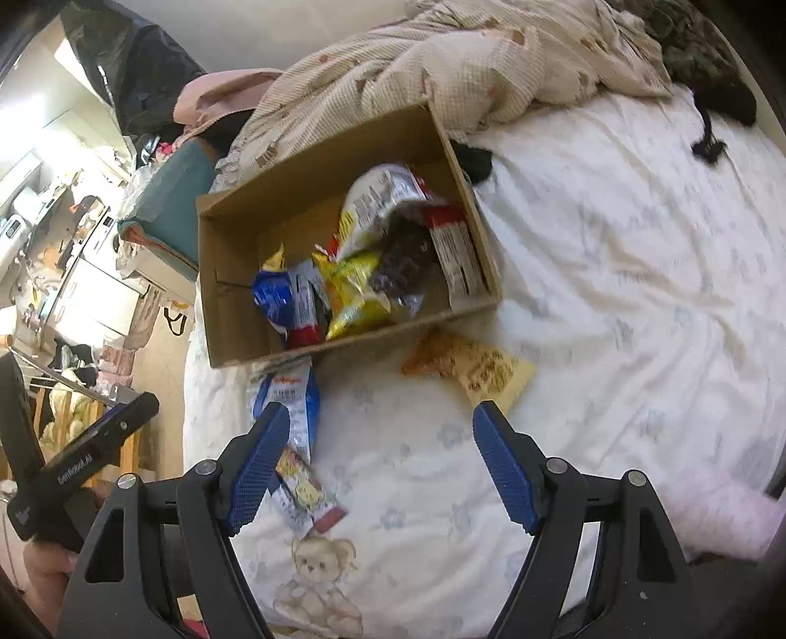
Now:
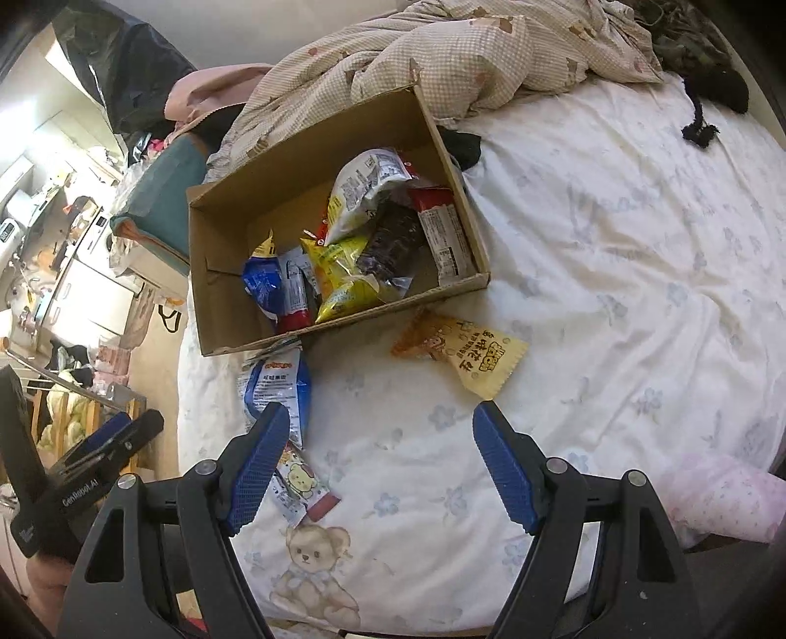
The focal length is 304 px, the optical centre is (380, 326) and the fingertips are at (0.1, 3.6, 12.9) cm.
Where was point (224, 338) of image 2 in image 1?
[233, 350]
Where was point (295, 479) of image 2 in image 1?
[302, 492]
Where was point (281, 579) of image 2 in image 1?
[285, 588]
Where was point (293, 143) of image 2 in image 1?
[304, 155]
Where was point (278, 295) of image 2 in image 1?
[288, 310]
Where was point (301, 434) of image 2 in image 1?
[310, 448]
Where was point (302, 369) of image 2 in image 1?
[312, 384]
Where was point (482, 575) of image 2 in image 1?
[484, 588]
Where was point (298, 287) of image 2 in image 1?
[308, 302]
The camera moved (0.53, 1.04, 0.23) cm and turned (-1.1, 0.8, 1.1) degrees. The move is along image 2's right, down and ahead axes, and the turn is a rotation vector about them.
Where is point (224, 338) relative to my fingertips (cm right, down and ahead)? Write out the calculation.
In image 1: (233, 350)
Lens distortion: small
With the camera's turn undone = (233, 350) rotated by (1.1, -0.8, -1.1) degrees = (228, 347)
Disparity in y = 347 − 338 = 9 px, too small to triangulate
Depth by eye ≈ 30.4 cm
Right of the camera ≈ -17.2 cm
Down from the camera ≈ 1.3 cm
From the fingertips = (right, down, depth) − fingertips = (-17.2, 1.3, 30.4) − (0.1, 3.6, 12.9) = (-17.3, -2.3, 17.5) cm
Between the fingers? no
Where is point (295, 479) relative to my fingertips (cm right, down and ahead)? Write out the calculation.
In image 1: (302, 492)
Lens distortion: too large to triangulate
Depth by eye ≈ 25.2 cm
Right of the camera ≈ -8.1 cm
Down from the camera ≈ 14.4 cm
From the fingertips = (right, down, depth) − fingertips = (-8.1, 14.4, 25.2) − (0.1, 3.6, 12.9) = (-8.2, 10.8, 12.3) cm
Between the fingers? no
